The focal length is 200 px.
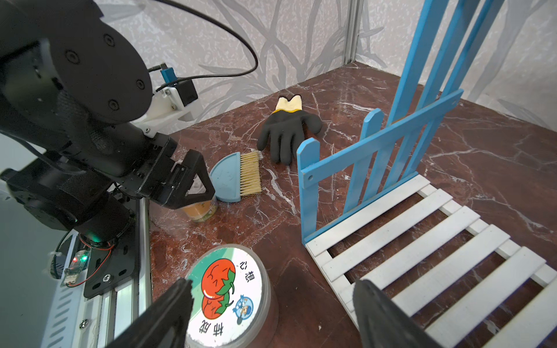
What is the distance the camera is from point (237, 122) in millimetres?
523

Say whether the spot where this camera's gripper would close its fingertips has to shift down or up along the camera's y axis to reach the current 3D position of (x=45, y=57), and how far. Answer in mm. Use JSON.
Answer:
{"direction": "up", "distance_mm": 110}

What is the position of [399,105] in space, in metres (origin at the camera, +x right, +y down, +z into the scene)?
(0.123, -0.063, 0.187)

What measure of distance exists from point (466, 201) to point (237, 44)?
60.0cm

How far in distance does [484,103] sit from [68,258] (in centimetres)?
87.4

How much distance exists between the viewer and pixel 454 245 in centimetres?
24.2

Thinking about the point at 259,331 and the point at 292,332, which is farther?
the point at 292,332

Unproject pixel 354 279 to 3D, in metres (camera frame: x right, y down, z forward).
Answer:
(0.100, 0.117, 0.236)

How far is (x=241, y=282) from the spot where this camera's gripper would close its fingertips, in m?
0.097

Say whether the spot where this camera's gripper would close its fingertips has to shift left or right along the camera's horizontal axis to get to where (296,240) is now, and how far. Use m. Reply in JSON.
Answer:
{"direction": "right", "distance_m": 0.035}

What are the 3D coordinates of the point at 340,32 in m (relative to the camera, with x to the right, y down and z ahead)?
(0.227, -0.447, 0.652)

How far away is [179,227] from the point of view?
0.331 metres

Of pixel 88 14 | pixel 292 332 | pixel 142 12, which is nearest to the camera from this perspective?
pixel 88 14

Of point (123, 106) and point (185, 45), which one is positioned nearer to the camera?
point (123, 106)

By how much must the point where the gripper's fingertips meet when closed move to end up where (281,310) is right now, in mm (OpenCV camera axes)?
(10, 100, 139)

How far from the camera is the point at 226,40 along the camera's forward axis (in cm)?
53.3

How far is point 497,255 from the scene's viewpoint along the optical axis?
231mm

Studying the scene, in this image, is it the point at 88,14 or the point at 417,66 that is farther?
the point at 417,66

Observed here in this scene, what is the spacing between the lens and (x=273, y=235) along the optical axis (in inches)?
11.72

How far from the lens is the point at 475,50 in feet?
0.628

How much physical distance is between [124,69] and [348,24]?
2.419ft

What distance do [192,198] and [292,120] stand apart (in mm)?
273

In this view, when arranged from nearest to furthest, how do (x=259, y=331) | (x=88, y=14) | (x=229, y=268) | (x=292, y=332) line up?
(x=88, y=14) < (x=259, y=331) < (x=229, y=268) < (x=292, y=332)

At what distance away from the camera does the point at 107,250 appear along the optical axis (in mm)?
305

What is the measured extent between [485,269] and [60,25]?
1.366ft

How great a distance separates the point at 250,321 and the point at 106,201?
0.284 metres

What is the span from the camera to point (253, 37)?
0.556 metres
